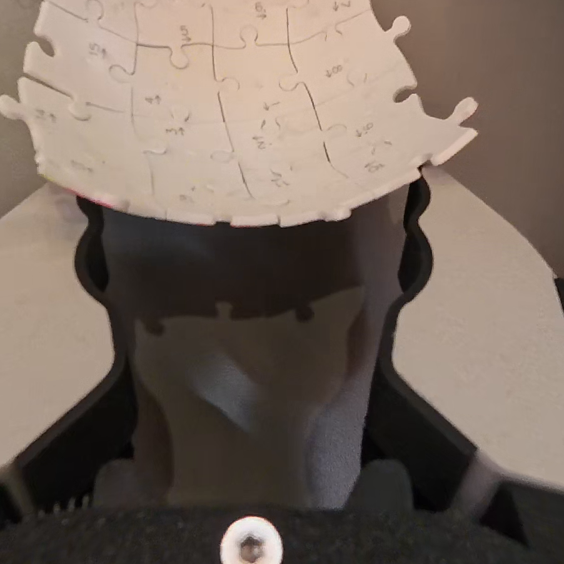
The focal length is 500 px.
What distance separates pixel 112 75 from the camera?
0.416 ft

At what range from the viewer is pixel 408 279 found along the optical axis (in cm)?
10.6

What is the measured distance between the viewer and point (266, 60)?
14.4cm

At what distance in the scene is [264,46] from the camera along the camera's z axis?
144 millimetres

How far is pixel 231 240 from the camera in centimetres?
15.3

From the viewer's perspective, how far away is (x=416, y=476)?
0.077 meters

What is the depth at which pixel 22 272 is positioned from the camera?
0.286 feet

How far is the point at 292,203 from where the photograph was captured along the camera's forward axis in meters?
0.112

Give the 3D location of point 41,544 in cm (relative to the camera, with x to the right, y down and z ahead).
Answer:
(-2.4, 2.5, 5.3)

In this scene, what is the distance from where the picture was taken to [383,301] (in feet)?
0.545

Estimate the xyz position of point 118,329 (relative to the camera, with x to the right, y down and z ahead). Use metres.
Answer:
(-0.025, 0.006, 0.079)
